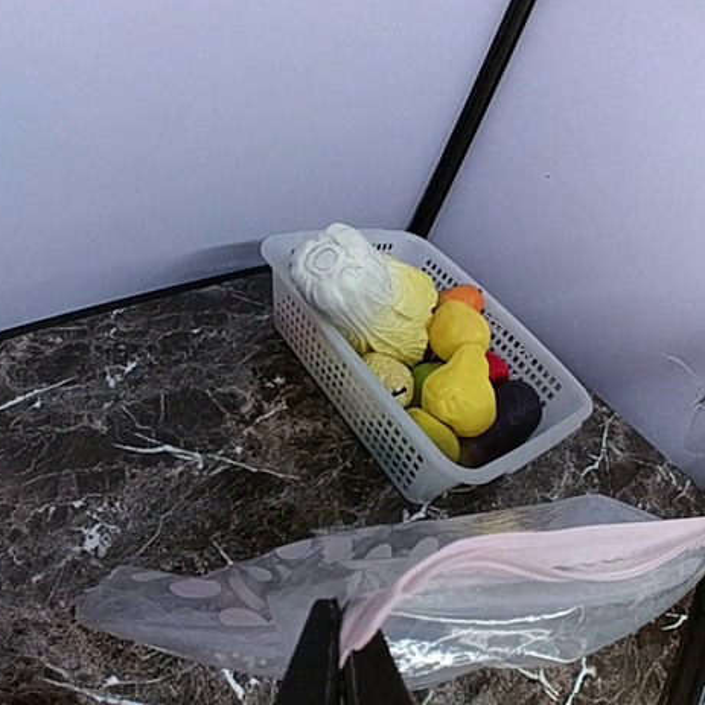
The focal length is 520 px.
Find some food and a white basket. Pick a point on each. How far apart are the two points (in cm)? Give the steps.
Food: pixel (459, 325), depth ≈ 52.7 cm
White basket: pixel (564, 396), depth ≈ 55.0 cm
Gap across the image ≈ 15.5 cm
Depth gap = 55.0 − 52.7 = 2.3 cm
Distance = √(gap across the image² + depth gap²) = √(15.5² + 2.3²) = 15.7 cm
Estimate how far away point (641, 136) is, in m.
0.66
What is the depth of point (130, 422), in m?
0.45
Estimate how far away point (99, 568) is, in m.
0.34
